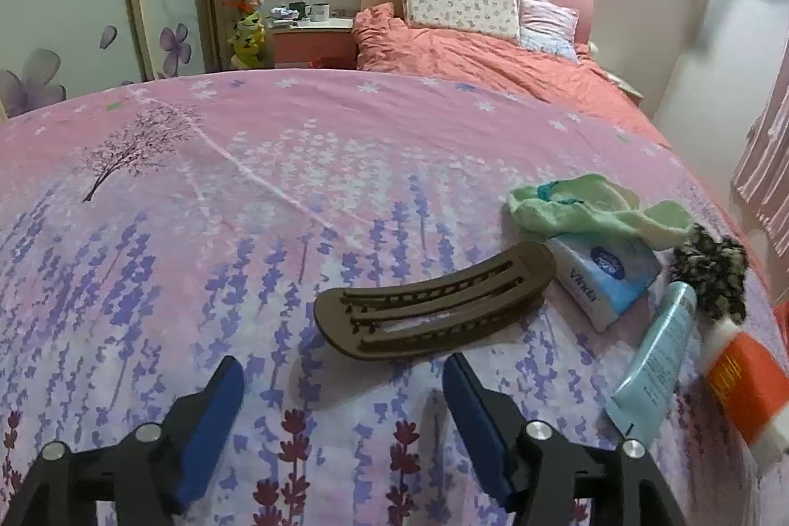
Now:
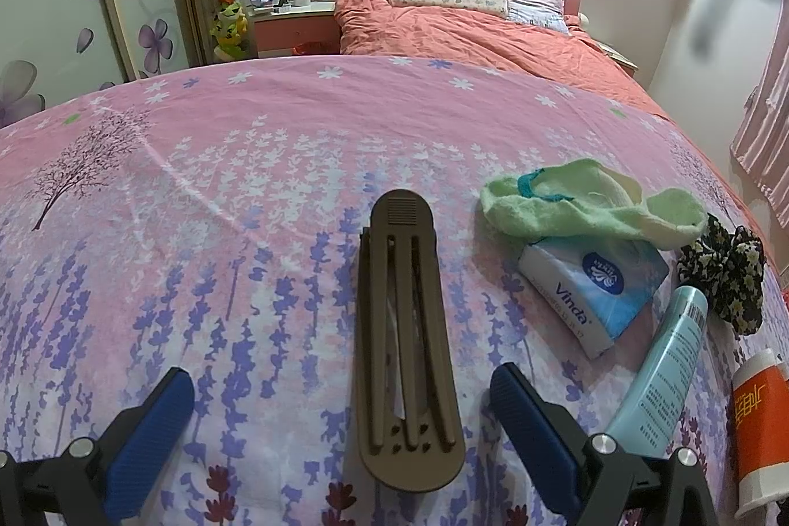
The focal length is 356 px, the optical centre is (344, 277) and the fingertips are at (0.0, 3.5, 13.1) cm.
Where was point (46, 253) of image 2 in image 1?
[102, 222]
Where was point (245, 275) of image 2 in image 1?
[314, 248]
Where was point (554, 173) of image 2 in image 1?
[567, 185]
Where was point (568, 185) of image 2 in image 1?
[578, 195]
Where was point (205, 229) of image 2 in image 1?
[272, 209]
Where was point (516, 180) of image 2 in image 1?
[535, 188]
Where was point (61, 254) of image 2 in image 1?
[120, 224]
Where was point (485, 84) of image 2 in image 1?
[505, 107]
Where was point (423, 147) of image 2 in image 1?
[456, 158]
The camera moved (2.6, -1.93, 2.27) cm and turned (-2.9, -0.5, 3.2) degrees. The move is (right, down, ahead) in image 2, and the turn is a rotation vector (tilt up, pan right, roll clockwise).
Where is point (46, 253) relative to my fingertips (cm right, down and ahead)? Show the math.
Same point in image 1: (102, 222)
Lens distortion: too large to triangulate
Estimated depth: about 14.7 cm
Right of the camera: about -16.8 cm
Down from the camera: about -1.3 cm
From the fingertips = (right, down, depth) - fingertips = (-16.8, -1.3, 14.7) - (0.0, 3.5, 13.1) = (-16.8, -4.8, 1.6) cm
Between the fingers? no
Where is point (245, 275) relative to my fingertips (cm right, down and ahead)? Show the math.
Same point in image 1: (314, 248)
Lens distortion: small
With the camera's turn undone = (314, 248) rotated by (2.9, 0.5, -3.2) degrees = (315, 231)
Disparity in x = 315 - 245 = 70 px
Pixels from centre = 315 - 344 = -29 px
Depth = (focal length * move right - pixels from centre * move ahead) / disparity = (356 * 2.6 - (-29) * 2.27) / 70 = (925.6 - (-65.83)) / 70 = 991.43 / 70 = 14.2 cm
Right of the camera: about -4.1 cm
Down from the camera: about -0.1 cm
From the fingertips = (right, down, depth) - fingertips = (-4.1, -0.1, 14.2) - (0.0, 3.5, 13.1) = (-4.1, -3.6, 1.1) cm
Between the fingers? no
